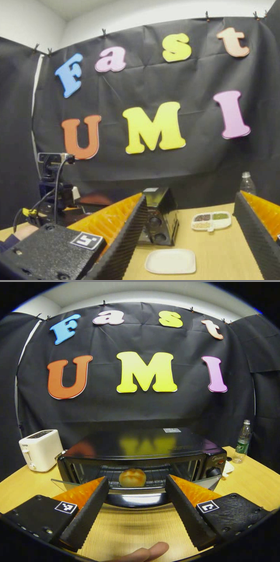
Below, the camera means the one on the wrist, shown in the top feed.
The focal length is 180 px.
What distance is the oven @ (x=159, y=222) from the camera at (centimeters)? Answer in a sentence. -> It's roughly 46.6 cm from the lens.
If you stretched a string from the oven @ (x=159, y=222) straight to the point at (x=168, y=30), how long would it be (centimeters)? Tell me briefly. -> About 131.3 cm apart.
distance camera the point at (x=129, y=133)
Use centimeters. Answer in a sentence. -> The point at (x=129, y=133) sits about 105.5 cm away.
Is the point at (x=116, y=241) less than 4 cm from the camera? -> No.
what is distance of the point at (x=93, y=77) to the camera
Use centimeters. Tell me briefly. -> Roughly 116.0 cm.
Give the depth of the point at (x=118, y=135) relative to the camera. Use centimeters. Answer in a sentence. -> The camera is 107.1 cm from the point at (x=118, y=135).
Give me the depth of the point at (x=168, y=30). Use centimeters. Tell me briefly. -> Looks like 105.6 cm.
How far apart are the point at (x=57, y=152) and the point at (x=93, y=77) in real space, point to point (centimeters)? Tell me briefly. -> 64.0 cm
